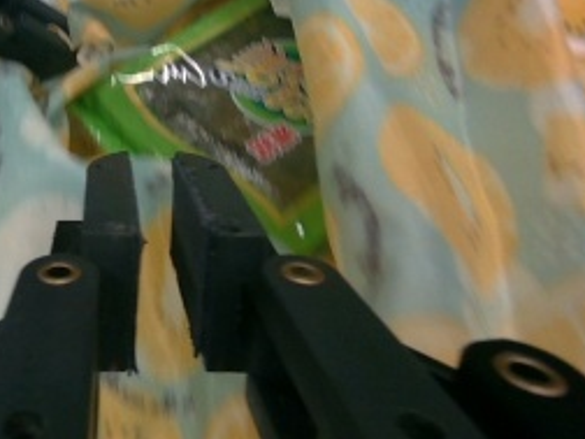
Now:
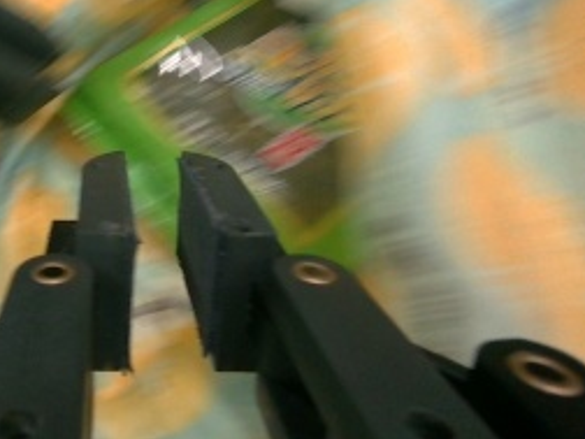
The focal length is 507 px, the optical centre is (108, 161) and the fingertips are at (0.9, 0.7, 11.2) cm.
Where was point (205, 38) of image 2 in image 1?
[203, 48]
